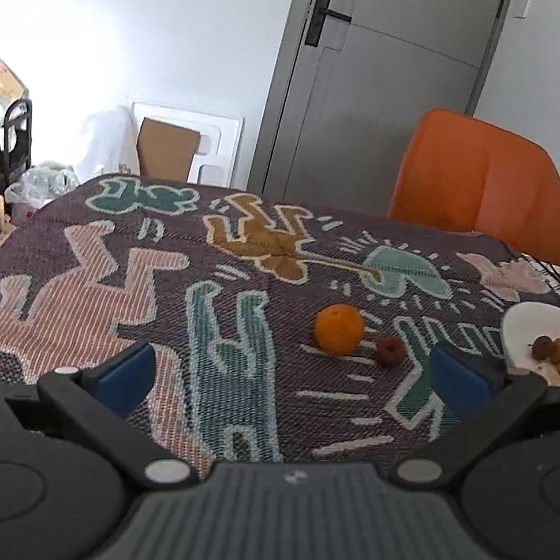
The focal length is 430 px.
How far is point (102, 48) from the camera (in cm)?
146.1
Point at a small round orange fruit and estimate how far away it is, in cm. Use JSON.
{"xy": [339, 325], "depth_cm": 32.9}
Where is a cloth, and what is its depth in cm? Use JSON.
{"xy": [223, 278], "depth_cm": 38.4}
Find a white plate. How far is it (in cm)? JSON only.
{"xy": [528, 320], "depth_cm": 40.5}
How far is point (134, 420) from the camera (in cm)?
23.3
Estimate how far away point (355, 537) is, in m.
0.05
